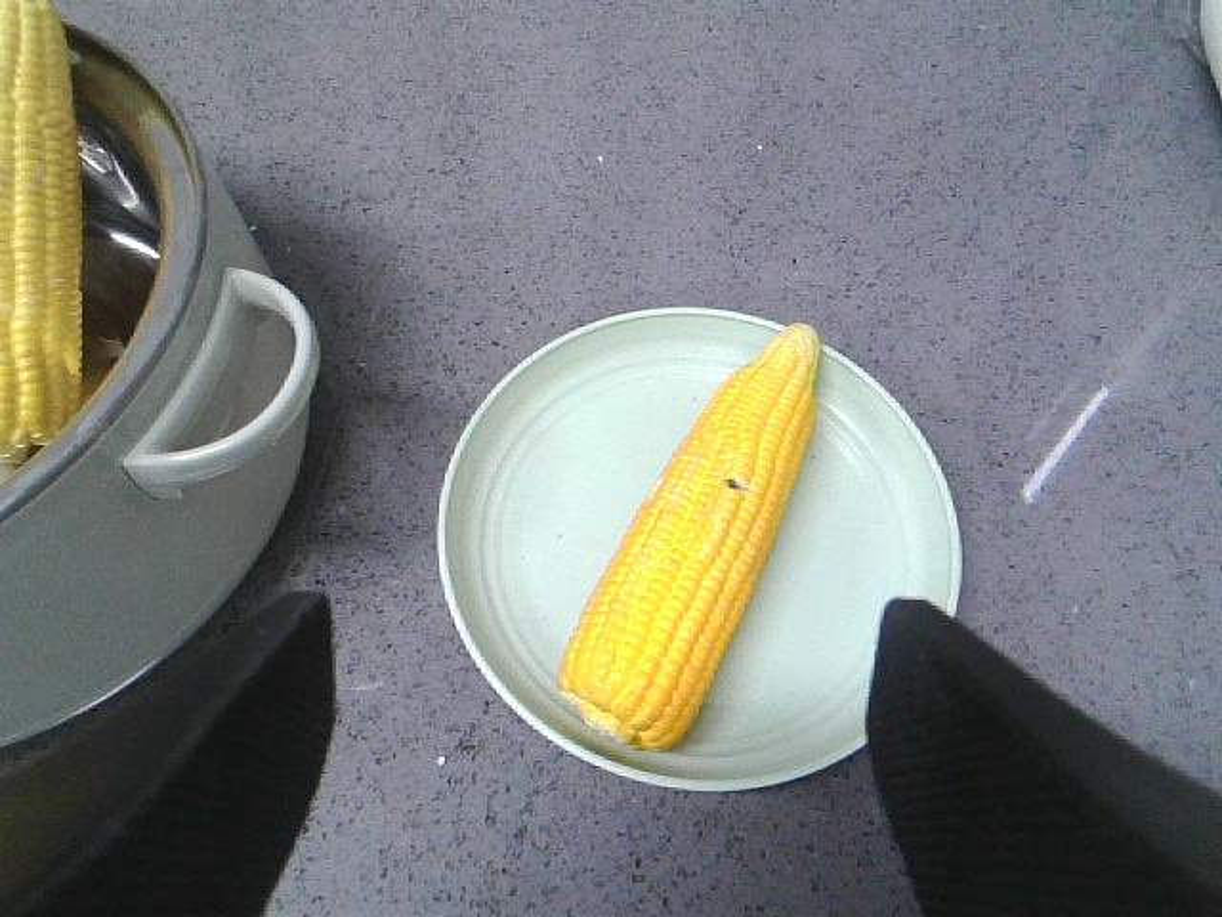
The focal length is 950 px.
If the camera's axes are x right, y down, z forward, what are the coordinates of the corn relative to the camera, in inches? (0.8, 2.3, 12.5)
